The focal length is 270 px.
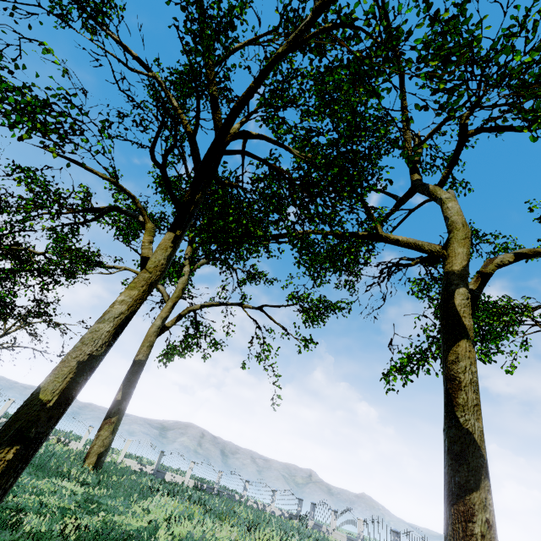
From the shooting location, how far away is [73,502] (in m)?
9.17

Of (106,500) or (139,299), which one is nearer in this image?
(139,299)

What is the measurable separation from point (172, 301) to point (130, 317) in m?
16.5

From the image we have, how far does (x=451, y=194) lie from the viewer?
11.1m

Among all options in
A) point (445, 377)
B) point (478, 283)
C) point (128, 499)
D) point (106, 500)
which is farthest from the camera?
point (128, 499)

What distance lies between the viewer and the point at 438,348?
1266cm

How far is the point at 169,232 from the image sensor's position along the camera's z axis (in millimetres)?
8805

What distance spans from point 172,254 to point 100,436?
15.5 meters

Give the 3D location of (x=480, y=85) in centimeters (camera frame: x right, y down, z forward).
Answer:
(879, -773, 1132)

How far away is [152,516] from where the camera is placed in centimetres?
1000

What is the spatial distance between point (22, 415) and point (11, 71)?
8049 mm

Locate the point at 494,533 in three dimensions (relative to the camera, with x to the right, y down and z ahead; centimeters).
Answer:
(402, 473, 486)

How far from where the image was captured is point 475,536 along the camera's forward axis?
4.81 metres

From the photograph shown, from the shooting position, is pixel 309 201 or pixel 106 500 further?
pixel 106 500

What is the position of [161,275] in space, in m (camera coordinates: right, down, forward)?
(-3.17, 0.13, 7.84)

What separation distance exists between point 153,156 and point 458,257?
33.9 ft

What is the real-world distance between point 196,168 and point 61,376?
27.9 ft

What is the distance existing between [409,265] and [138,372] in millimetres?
18668

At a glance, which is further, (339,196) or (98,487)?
(339,196)

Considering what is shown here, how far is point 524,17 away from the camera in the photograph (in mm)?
9062

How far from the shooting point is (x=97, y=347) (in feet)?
19.6

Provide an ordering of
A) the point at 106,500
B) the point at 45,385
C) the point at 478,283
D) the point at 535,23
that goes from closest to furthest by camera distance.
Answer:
the point at 45,385 < the point at 478,283 < the point at 535,23 < the point at 106,500

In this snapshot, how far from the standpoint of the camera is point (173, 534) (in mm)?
9219
